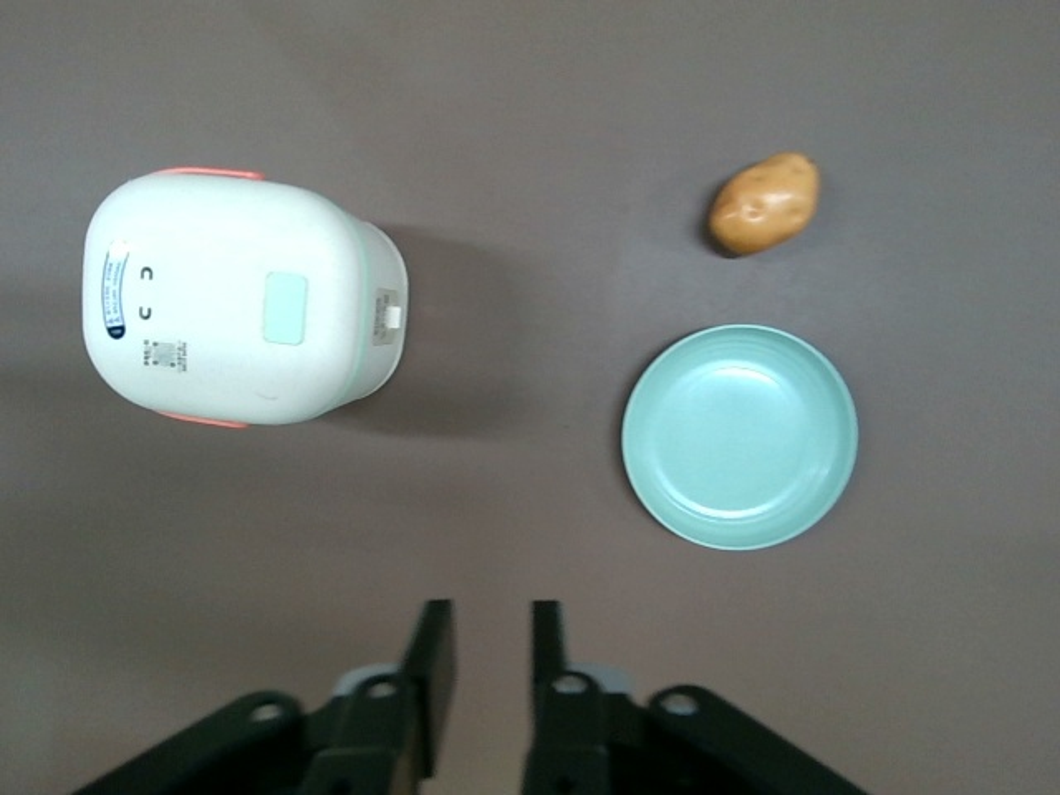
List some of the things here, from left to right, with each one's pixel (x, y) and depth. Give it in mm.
1. turquoise plate: [739, 436], 564 mm
2. brown potato: [774, 199], 498 mm

